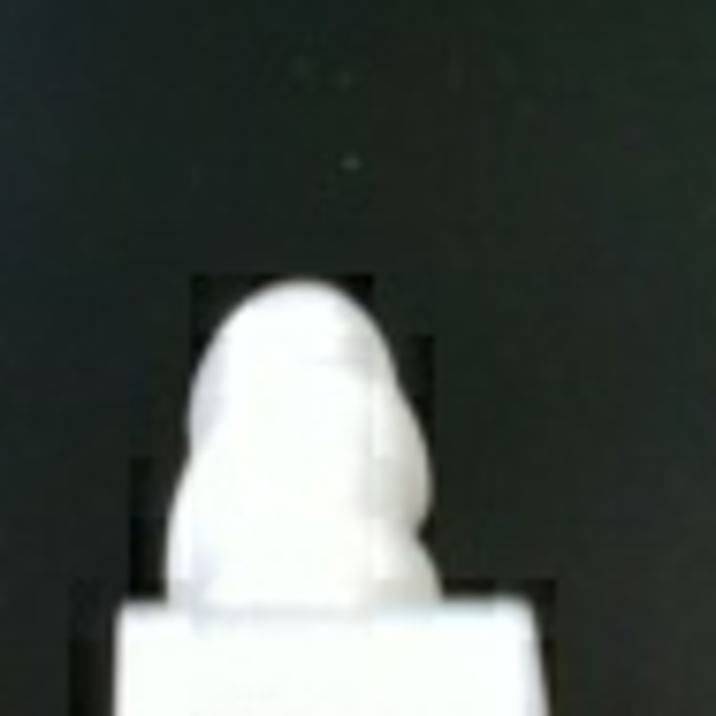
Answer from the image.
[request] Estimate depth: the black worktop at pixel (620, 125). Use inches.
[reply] 6.3 in.
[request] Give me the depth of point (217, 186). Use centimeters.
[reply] 14.6 cm.
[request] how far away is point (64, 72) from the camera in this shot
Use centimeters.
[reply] 15.3 cm.
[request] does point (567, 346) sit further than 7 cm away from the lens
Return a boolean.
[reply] True
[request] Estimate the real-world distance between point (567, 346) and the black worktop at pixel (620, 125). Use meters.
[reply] 0.027 m.
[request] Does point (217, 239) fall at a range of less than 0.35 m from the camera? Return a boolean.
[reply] True
